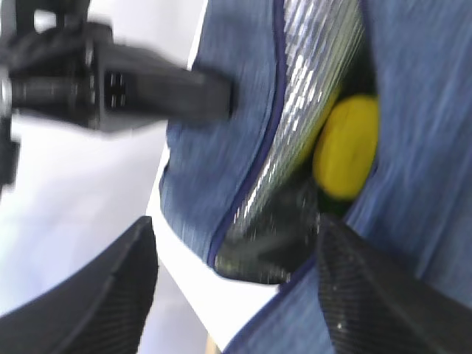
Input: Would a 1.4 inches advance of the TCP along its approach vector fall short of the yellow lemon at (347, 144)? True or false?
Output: true
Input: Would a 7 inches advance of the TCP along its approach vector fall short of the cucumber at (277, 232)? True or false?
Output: false
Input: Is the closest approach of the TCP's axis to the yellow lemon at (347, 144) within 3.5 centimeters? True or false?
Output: false
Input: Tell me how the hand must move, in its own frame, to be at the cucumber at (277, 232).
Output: right 3.0 centimeters, down 6.7 centimeters and forward 9.8 centimeters
